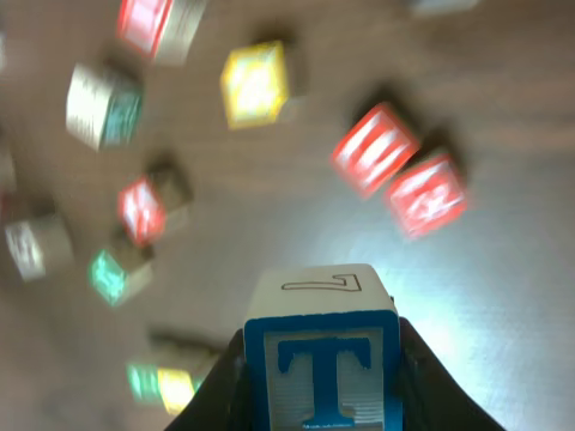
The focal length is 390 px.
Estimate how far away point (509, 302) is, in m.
0.224
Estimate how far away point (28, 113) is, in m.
0.297
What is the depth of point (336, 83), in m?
0.217
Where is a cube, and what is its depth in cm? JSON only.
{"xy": [104, 99], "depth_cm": 23.8}
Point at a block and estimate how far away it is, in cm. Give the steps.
Location: (322, 319)
Edge pixels: (246, 352), (399, 346)
Size in pixels = √((399 - 246)² + (352 - 346)²) = 153 px
Physical size ≈ 3.1 cm
Distance from the camera = focal length · physical size / size in pixels = 390 · 3.1 / 153 = 7.9 cm
